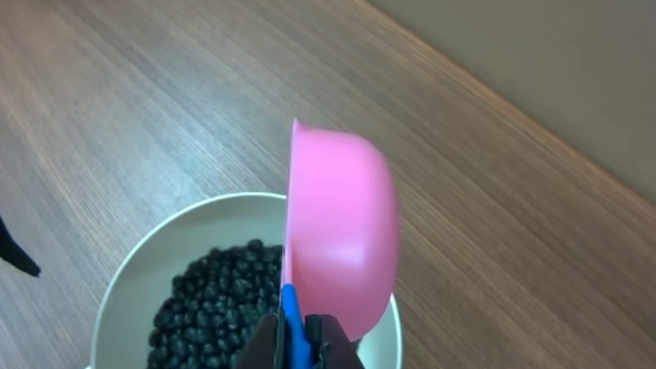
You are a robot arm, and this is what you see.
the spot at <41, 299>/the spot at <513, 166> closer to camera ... the spot at <41, 299>
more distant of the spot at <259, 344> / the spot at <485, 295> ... the spot at <485, 295>
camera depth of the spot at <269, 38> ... 481 mm
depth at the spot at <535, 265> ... 373 mm
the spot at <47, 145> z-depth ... 415 mm
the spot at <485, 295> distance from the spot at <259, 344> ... 319 mm
